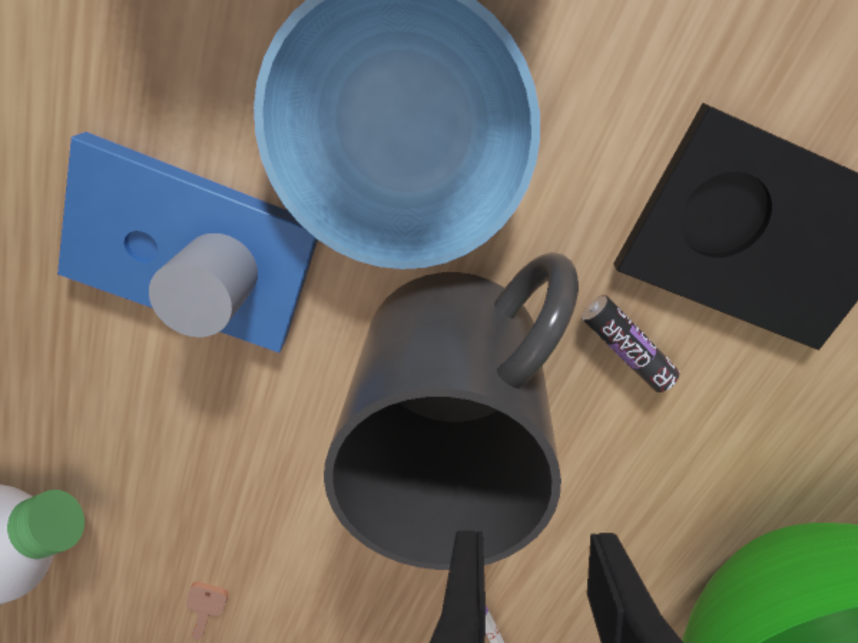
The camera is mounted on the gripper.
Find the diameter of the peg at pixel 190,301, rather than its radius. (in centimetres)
3.0 cm
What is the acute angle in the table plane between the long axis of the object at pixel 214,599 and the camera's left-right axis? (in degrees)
70°
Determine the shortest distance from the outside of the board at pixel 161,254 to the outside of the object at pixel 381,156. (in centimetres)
1.1 cm
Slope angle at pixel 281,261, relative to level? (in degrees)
0°
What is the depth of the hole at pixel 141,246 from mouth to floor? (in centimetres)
0.3 cm
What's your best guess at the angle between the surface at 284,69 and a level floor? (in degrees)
62°
